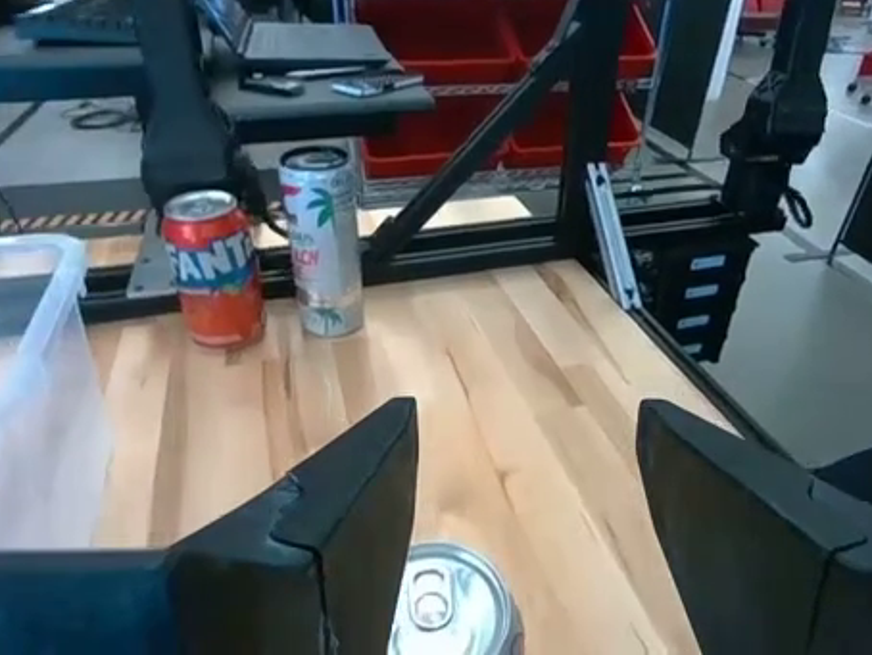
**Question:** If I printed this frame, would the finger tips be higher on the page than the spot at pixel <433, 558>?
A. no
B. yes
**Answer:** B

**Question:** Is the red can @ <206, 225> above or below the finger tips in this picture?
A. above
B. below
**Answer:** A

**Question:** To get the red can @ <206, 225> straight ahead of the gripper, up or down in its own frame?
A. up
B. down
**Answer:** B

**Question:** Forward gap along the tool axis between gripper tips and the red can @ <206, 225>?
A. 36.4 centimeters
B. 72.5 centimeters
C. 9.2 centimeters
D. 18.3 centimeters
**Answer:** A

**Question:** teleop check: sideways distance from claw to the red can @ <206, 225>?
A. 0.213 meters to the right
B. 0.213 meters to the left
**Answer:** B

